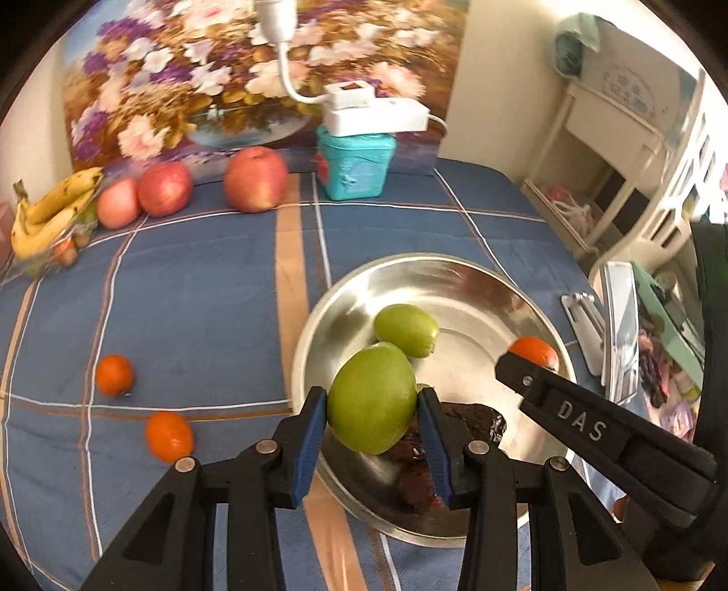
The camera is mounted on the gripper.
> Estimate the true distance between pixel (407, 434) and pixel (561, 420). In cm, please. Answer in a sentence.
The segment joining pixel (407, 434) and pixel (561, 420) has a length of 10.7 centimetres.
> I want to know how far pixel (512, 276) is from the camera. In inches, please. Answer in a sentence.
The camera is separated from pixel (512, 276) by 11.8 inches.
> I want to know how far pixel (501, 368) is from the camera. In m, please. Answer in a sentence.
Pixel (501, 368) lies at roughly 0.149 metres from the camera.
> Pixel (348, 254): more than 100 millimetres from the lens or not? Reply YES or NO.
YES
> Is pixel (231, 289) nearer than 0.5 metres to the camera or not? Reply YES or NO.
YES
